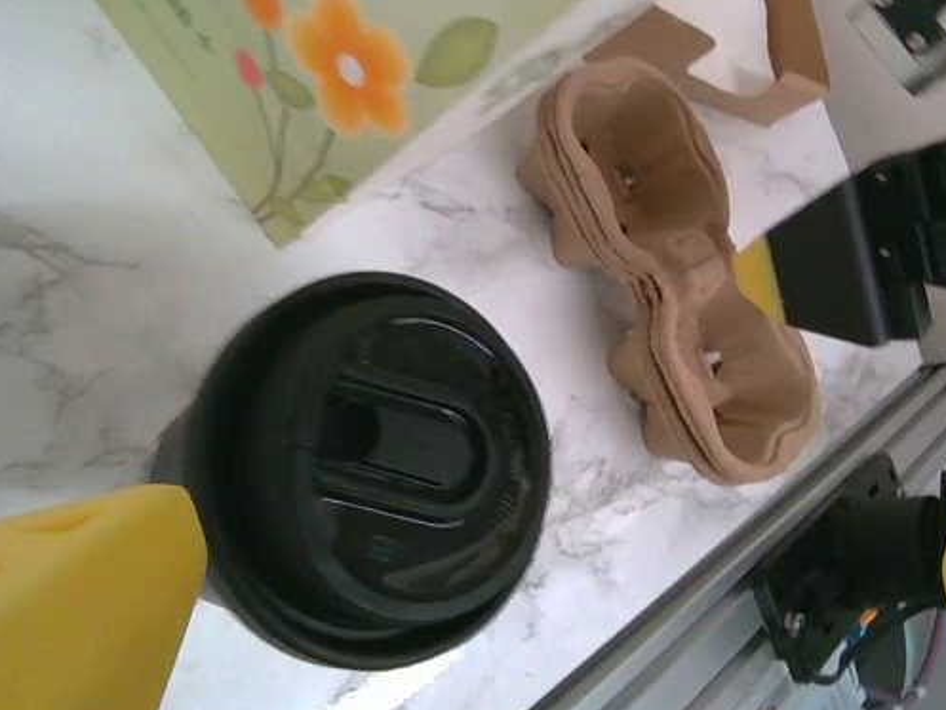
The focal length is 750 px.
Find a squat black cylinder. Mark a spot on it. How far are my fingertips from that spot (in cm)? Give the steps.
Where the fingertips would meet: at (575, 531), depth ≈ 9.5 cm
Squat black cylinder: at (356, 450), depth ≈ 14.9 cm
Ahead = object depth − fingertip depth = 14.9 − 9.5 = 5.4 cm
Right of the fingertips ≈ -4.3 cm
Down from the fingertips ≈ 0.0 cm
Straight-line distance = √(ahead² + right² + down²) = √(5.4² + (-4.3)² + 0.0²) = 6.9 cm
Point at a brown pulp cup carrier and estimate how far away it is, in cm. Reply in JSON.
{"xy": [623, 170], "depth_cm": 40.7}
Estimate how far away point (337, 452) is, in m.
0.146
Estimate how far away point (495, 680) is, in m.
0.292
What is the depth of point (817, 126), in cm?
65.6
